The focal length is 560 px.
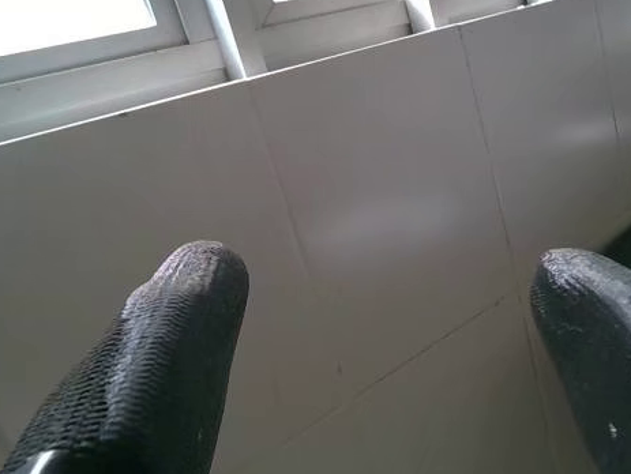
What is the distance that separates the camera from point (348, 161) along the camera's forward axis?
1.216ft

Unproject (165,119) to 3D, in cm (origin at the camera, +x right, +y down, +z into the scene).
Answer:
(-8.1, -6.5, 30.6)

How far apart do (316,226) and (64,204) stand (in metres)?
0.148

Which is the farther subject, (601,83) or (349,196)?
(601,83)

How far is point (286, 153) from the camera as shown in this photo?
13.63 inches

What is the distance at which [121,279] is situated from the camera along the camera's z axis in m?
0.302

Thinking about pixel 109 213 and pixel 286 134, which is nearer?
pixel 109 213

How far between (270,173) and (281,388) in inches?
5.38

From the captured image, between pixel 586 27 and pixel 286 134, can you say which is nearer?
pixel 286 134

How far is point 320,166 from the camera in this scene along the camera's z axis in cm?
36.0

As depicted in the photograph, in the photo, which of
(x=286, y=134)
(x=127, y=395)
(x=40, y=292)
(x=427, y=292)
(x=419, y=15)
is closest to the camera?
(x=127, y=395)

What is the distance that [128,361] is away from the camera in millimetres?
66

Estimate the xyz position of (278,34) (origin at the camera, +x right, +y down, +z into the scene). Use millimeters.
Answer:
(-28, -156, 423)

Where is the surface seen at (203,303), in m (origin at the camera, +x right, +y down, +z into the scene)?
(-0.015, 0.009, 0.079)

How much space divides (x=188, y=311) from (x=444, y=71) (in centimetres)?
37.8

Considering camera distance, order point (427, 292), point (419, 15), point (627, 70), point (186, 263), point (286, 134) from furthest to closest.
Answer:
point (627, 70)
point (419, 15)
point (427, 292)
point (286, 134)
point (186, 263)

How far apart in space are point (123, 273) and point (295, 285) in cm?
10.5

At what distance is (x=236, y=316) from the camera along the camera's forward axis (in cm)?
9.3

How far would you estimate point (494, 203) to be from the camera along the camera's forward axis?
45.0cm

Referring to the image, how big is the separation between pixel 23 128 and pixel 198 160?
11.4 cm

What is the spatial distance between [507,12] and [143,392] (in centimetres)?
46.3

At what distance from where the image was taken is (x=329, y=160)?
36.3 centimetres

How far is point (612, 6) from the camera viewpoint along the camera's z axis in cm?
51.4
